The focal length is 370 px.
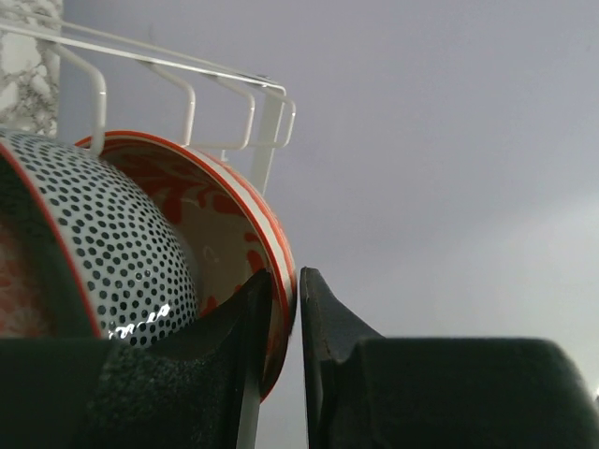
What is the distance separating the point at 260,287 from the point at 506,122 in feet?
1.664

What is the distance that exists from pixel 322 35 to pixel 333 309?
0.425 meters

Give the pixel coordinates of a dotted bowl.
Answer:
(113,243)

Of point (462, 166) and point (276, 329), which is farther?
point (462, 166)

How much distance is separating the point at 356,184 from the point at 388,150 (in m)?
0.064

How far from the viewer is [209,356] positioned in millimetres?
62

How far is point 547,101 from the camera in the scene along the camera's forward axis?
1.628ft

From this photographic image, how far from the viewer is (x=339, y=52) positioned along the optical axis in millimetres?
447

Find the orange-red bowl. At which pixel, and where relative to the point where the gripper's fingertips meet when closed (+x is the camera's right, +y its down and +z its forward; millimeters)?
(220, 220), offset (-30, -23, 16)

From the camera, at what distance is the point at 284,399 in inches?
24.35

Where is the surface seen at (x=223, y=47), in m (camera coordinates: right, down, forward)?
(-0.094, -0.215, 0.429)

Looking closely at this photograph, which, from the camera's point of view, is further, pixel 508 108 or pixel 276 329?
pixel 508 108

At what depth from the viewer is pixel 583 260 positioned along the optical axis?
0.589 m

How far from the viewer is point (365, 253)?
54.3cm

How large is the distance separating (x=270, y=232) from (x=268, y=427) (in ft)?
1.995

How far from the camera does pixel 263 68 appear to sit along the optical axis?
0.445 meters

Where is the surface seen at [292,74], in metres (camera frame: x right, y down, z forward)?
(-0.013, -0.191, 0.450)

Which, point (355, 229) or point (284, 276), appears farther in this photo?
point (355, 229)

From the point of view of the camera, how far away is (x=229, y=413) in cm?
7.6
